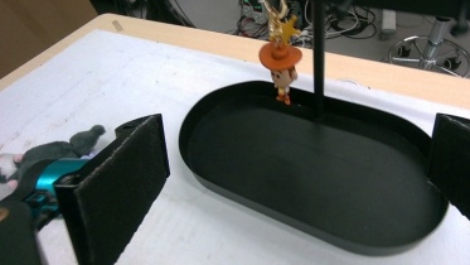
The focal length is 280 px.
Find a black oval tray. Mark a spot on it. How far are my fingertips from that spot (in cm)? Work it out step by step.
Where the fingertips would meet: at (288, 129), depth ≈ 11.2 cm
Black oval tray: at (326, 173), depth ≈ 30.2 cm
Forward = object depth - fingertip depth = 30.2 - 11.2 = 19.0 cm
Right of the fingertips ≈ 5.7 cm
Down from the fingertips ≈ 6.0 cm
Straight-line distance = sqrt(forward^2 + right^2 + down^2) = sqrt(19.0^2 + 5.7^2 + 6.0^2) = 20.7 cm
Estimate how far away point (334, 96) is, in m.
0.379
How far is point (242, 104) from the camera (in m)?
0.385
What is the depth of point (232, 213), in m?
0.286
